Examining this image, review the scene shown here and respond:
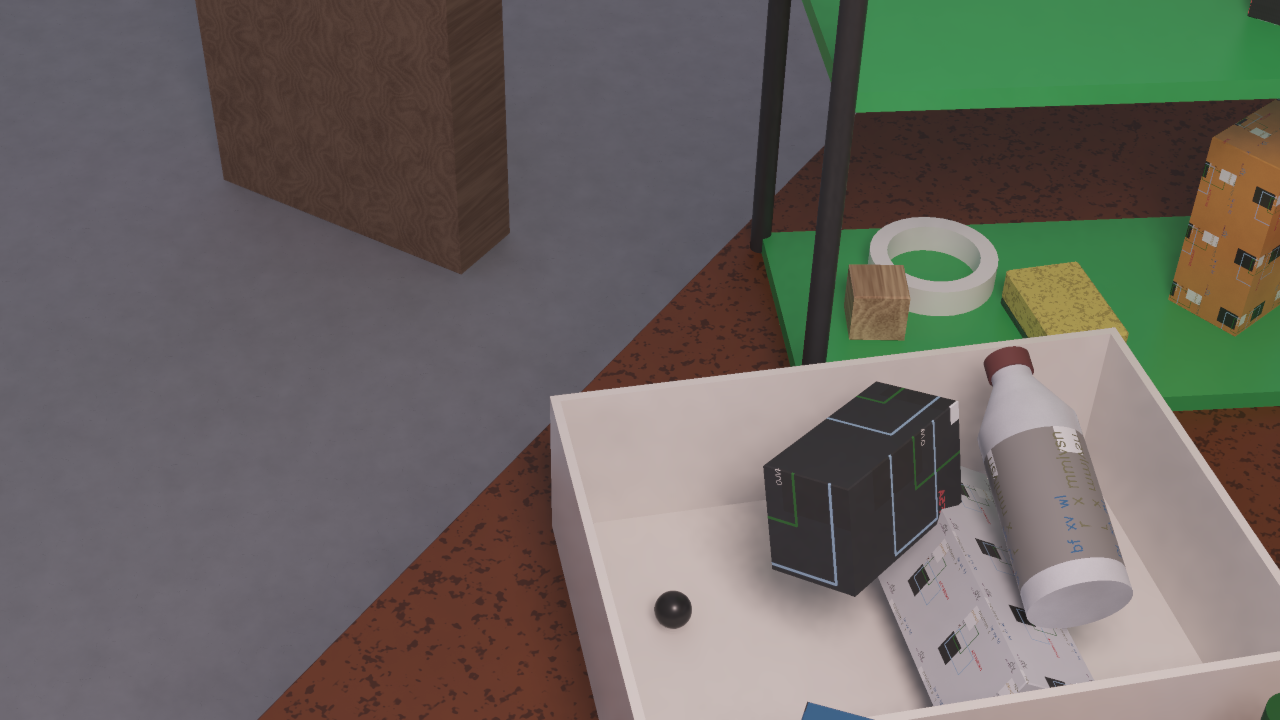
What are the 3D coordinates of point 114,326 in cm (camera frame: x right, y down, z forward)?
(-85.2, -5.4, 278.8)

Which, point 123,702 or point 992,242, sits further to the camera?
point 123,702

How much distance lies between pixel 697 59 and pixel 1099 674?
8.275 feet

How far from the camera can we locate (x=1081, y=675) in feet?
3.37

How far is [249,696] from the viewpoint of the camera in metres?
2.21

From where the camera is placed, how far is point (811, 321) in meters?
1.22

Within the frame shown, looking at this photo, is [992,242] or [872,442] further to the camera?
[992,242]

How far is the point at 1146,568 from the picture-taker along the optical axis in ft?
3.88

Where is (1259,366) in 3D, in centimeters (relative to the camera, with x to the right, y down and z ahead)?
(48.2, 0.5, 133.7)

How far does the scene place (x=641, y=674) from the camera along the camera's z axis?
1102 mm

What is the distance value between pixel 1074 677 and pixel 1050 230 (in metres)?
0.55

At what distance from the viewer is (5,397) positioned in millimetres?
2648

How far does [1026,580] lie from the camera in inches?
40.28

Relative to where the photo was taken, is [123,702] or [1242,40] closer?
[1242,40]

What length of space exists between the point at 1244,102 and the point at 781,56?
0.58m

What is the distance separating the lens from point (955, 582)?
1061 millimetres

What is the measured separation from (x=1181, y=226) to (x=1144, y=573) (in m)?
0.42
